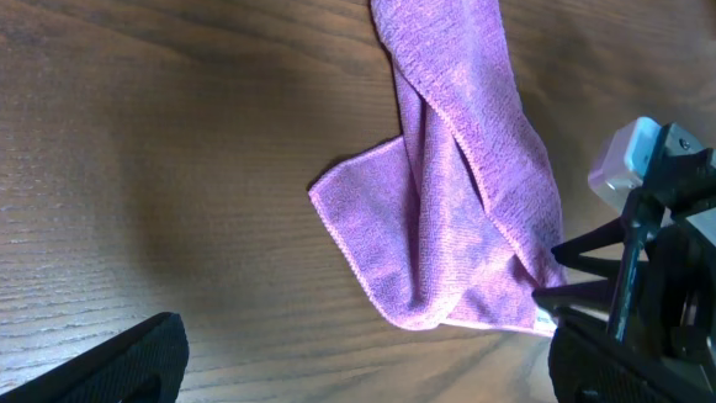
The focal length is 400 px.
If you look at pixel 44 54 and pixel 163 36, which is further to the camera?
pixel 163 36

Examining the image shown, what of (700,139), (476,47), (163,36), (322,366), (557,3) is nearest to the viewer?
(163,36)

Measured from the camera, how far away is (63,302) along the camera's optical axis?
7.01 inches

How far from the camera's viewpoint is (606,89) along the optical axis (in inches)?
14.22

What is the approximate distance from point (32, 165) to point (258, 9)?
136 mm

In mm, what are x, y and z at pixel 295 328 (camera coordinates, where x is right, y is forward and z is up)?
(-35, 222, -70)

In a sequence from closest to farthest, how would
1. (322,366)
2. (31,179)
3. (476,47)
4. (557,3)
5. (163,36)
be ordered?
(31,179)
(163,36)
(322,366)
(476,47)
(557,3)

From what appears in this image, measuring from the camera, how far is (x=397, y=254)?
24.0 cm

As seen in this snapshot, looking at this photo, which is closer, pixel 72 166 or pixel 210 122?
pixel 72 166

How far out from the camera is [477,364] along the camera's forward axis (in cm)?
27.5

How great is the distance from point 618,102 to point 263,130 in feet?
1.098

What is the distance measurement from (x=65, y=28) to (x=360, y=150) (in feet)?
0.520

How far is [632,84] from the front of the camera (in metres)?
0.380

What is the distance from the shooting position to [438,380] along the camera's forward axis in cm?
26.1

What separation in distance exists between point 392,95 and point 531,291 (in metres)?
0.167

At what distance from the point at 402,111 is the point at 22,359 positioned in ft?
0.743

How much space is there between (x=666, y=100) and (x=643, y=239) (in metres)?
0.311

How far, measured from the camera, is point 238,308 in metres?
0.210

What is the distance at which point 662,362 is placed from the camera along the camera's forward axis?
182 millimetres

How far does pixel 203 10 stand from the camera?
21.2 cm

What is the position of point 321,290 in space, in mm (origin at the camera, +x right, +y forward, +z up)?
(-21, 230, -51)

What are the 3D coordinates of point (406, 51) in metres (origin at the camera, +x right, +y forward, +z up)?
(0.029, 0.242, 0.092)

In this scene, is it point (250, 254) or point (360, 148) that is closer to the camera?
point (250, 254)
